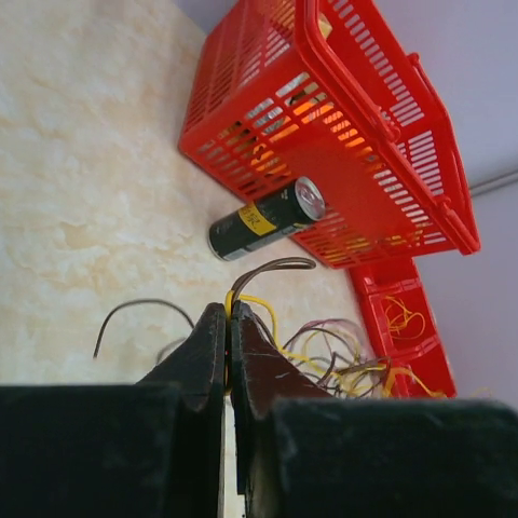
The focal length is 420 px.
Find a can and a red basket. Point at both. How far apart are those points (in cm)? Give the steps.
Can: pixel (290, 209), depth ≈ 46.7 cm
Red basket: pixel (341, 110), depth ≈ 44.0 cm
Offset in the image plane ≈ 11.2 cm
Depth offset = 46.7 - 44.0 = 2.7 cm
Distance = sqrt(offset in the image plane^2 + depth offset^2) = sqrt(11.2^2 + 2.7^2) = 11.5 cm
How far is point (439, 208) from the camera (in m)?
0.54
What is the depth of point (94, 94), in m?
0.49
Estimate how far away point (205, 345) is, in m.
0.10
